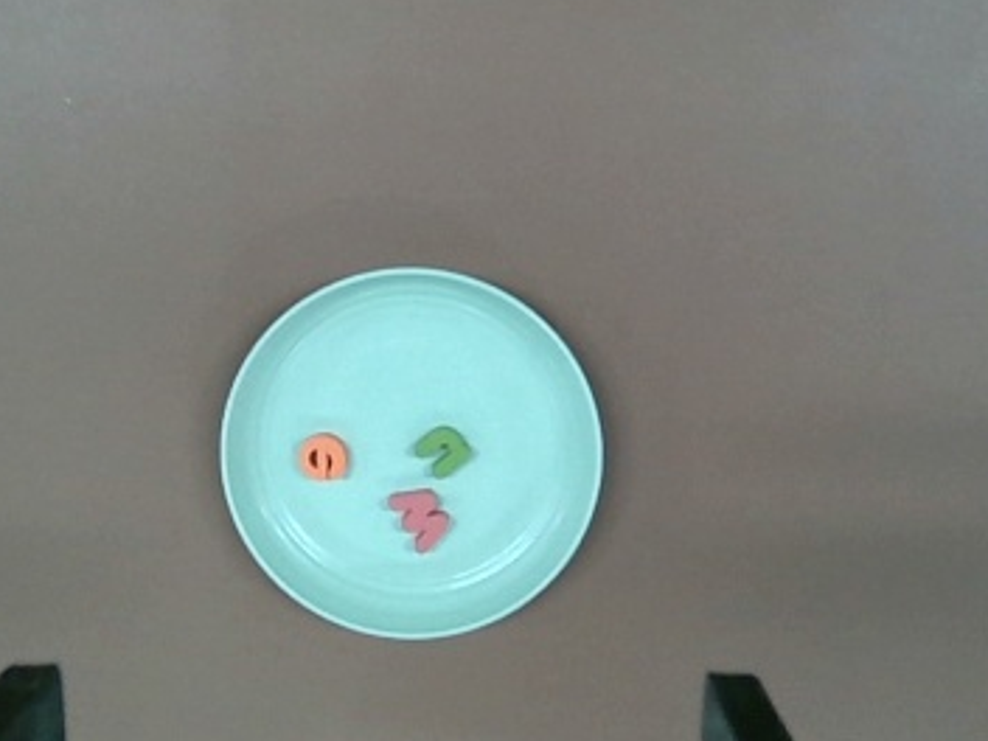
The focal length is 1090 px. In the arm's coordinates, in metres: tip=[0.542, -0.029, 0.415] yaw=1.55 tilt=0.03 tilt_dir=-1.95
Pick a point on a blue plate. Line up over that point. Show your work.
Blue plate: pixel (385, 360)
Going straight down, the gripper lands at: (457, 332)
Error right in the picture ≈ -0.038 m
Error up in the picture ≈ -0.015 m
Picture right, in the arm's axes = (cos(yaw), sin(yaw)) = (cos(1.55), sin(1.55)) = (0.021, 1.000)
Picture up, in the arm's axes = (-sin(yaw), cos(yaw)) = (-1.000, 0.021)
Move = error right × picture right + error up × picture up = -0.038 × (0.021, 1.000) + (-0.015) × (-1.000, 0.021) = (0.014, -0.038) m
New position = tip + move = (0.542, -0.029) + (0.014, -0.038) = (0.556, -0.067) m
Length of the move = √(0.014² + (-0.038)²) = 0.040 m
Lined up already (within 0.02 m)? 0.040 ≥ 0.02, so no
